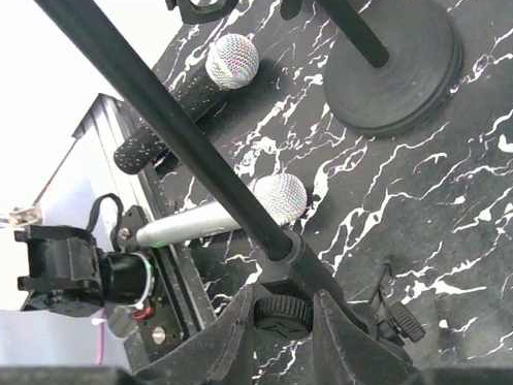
Where, left or right, would the round-based stand at [384, 101] be in a left-right mirrored copy of the picture? -> left
With columns numbered from the left edge, is the column shift that would bring the round-based stand at [384, 101] to the centre positive or negative? -> negative
